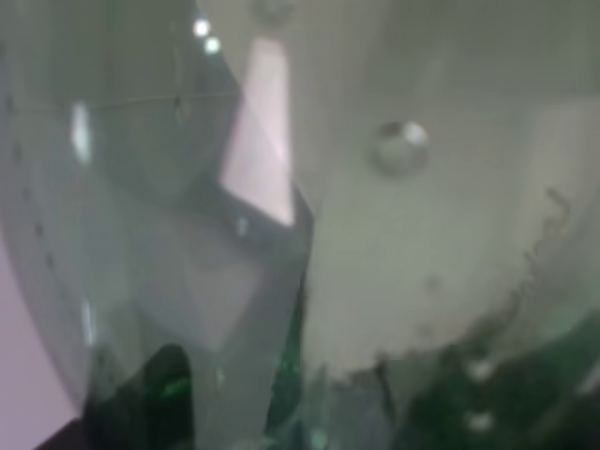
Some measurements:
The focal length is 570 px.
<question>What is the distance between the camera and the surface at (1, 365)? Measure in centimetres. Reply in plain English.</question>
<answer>Looks like 27.1 cm.</answer>
